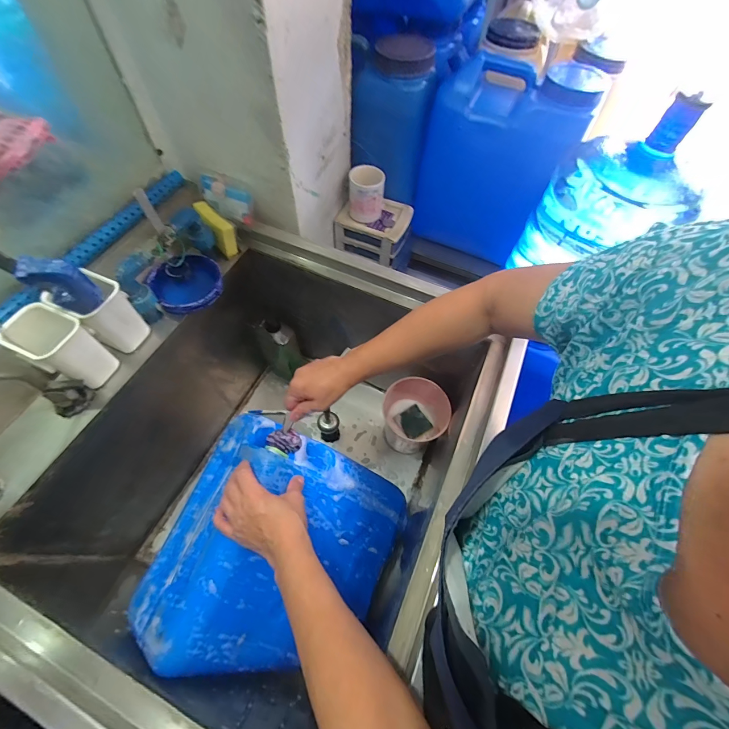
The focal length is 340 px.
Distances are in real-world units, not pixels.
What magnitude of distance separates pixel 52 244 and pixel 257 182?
0.338 m

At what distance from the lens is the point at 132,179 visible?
0.608 meters

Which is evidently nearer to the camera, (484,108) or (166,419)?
(484,108)

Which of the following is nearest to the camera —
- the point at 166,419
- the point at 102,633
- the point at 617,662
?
the point at 617,662

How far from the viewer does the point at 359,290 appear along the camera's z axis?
2.153 ft

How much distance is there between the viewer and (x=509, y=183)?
2.820ft

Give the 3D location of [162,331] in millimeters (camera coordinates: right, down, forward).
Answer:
(-356, -58, 606)

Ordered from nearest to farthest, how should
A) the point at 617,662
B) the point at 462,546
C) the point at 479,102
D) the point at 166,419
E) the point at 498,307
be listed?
the point at 617,662 → the point at 462,546 → the point at 498,307 → the point at 479,102 → the point at 166,419

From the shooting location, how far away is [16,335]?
46.6cm

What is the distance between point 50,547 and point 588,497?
29.18 inches

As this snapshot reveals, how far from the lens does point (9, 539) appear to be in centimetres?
47.6

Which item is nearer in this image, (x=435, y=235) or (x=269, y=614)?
(x=269, y=614)

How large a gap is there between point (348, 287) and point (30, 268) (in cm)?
44.7

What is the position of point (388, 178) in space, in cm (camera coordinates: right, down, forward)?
(6.2, -48.5, 89.7)

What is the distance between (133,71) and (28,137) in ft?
1.654

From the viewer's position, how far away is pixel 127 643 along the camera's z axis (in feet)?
1.410

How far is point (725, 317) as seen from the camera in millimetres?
191

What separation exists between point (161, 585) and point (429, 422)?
1.951ft

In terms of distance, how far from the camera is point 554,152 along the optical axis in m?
0.765

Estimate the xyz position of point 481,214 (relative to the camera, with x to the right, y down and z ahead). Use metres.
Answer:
(0.321, -0.411, 0.943)

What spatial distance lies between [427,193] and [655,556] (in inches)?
36.90

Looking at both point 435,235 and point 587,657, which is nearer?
point 587,657

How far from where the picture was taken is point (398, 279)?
2.078 feet
